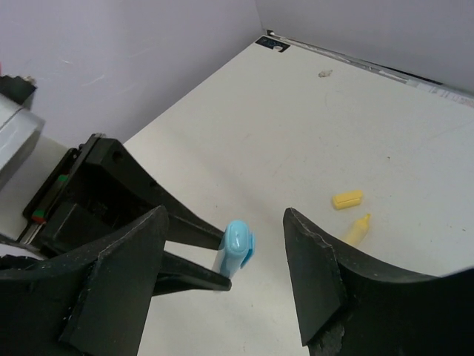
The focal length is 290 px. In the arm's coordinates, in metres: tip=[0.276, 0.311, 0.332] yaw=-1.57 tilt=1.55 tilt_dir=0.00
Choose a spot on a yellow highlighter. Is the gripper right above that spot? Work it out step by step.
Yellow highlighter: at (359, 229)
Where the gripper would land: (239, 237)
Gap right in the picture ~ 0.104 m
Gap up in the picture ~ 0.128 m
Picture right, in the arm's axes = (cos(yaw), sin(yaw)) = (cos(-1.57), sin(-1.57)) = (0.001, -1.000)
Picture up, in the arm's axes = (-sin(yaw), cos(yaw)) = (1.000, 0.001)
Move = gap right * picture right + gap up * picture up = 0.104 * (0.001, -1.000) + 0.128 * (1.000, 0.001) = (0.128, -0.104) m
New position = tip + move = (0.276, 0.311) + (0.128, -0.104) = (0.404, 0.207) m
Distance to move = sqrt(0.128**2 + (-0.104)**2) = 0.165 m
Lined up (within 0.02 m)? 0.165 >= 0.02, so no
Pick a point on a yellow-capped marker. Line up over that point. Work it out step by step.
Yellow-capped marker: at (348, 199)
Where the gripper would land: (239, 237)
Gap right in the picture ~ 0.099 m
Gap up in the picture ~ 0.177 m
Picture right, in the arm's axes = (cos(yaw), sin(yaw)) = (cos(-1.57), sin(-1.57)) = (0.001, -1.000)
Picture up, in the arm's axes = (-sin(yaw), cos(yaw)) = (1.000, 0.001)
Move = gap right * picture right + gap up * picture up = 0.099 * (0.001, -1.000) + 0.177 * (1.000, 0.001) = (0.177, -0.099) m
New position = tip + move = (0.276, 0.311) + (0.177, -0.099) = (0.453, 0.212) m
Distance to move = sqrt(0.177**2 + (-0.099)**2) = 0.203 m
Lined up before moving (within 0.02 m)? 0.203 >= 0.02, so no
